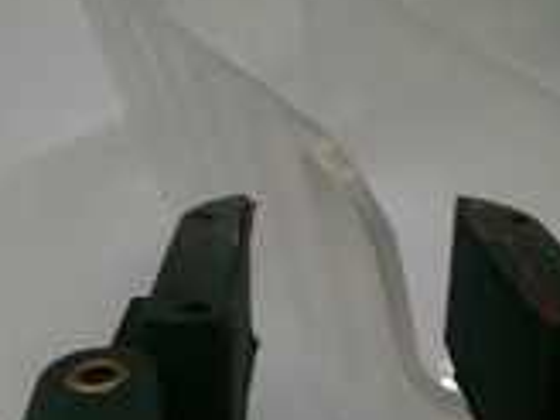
Input: Which sits in front relative to the camera, the point at (510, 107) or the point at (11, 353)?
Output: The point at (510, 107)
Input: Give me the depth of the point at (377, 32). No need to be exact.
Output: 184 mm
Input: how far away is the point at (240, 223) from the camera in this shot
No need to be exact.
Output: 95 mm
Input: What's the depth to the point at (298, 350)? No need to be exact.
Output: 164 mm
Input: From the point at (329, 216), how far is the point at (206, 1)? No need to be exact.
Output: 118 mm
Input: What distance is the point at (329, 216) from the camera at? No need to be exact.
Output: 90 mm
Input: Can you tell how far the point at (206, 1) is from the camera? No need to be exact.
Output: 192 mm
